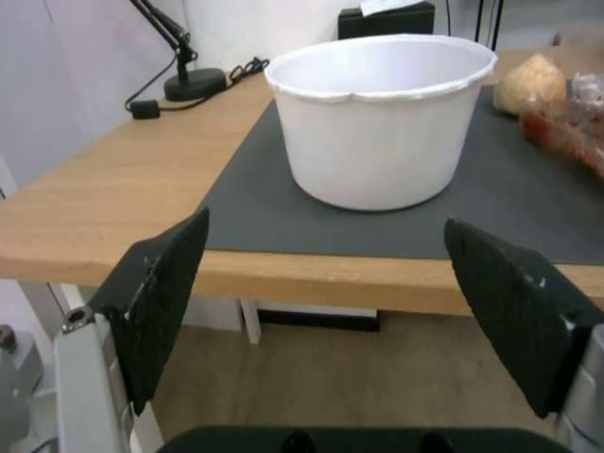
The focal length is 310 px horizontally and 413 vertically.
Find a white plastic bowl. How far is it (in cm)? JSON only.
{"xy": [376, 109], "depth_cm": 23.0}
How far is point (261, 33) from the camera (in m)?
0.851
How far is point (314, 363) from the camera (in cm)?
110.0
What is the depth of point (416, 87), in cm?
37.8
